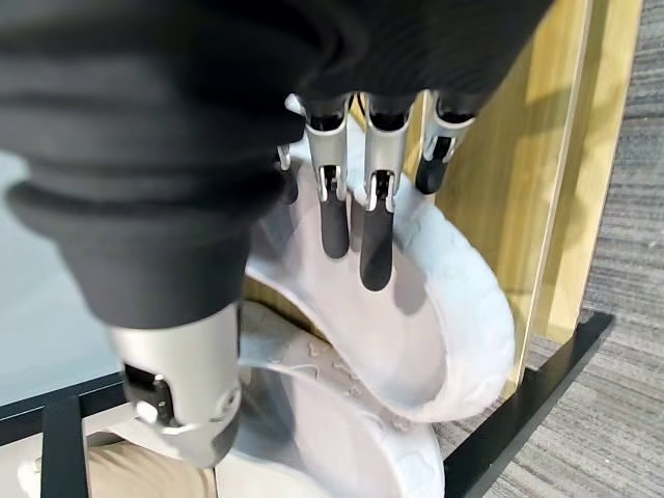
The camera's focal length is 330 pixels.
Need depth of pixel (386, 92) from the camera. Answer in centimetres.
Answer: approx. 6.8 cm
From the camera, how far is pixel (85, 311)? Answer in centimetres.
Answer: approx. 24.5 cm
Depth to pixel (233, 266), please. Answer in centimetres.
Answer: approx. 6.3 cm
Quick one: depth of pixel (348, 355)? Answer in centimetres.
Answer: approx. 16.5 cm
So how far away from us is pixel (215, 405) in this picture? Answer in centimetres.
Answer: approx. 7.4 cm
Which is at less depth: pixel (348, 250) or pixel (582, 407)?
Answer: pixel (348, 250)
Next, the distance between pixel (348, 250) and pixel (85, 311). Answer in centimetres.
Answer: approx. 21.7 cm
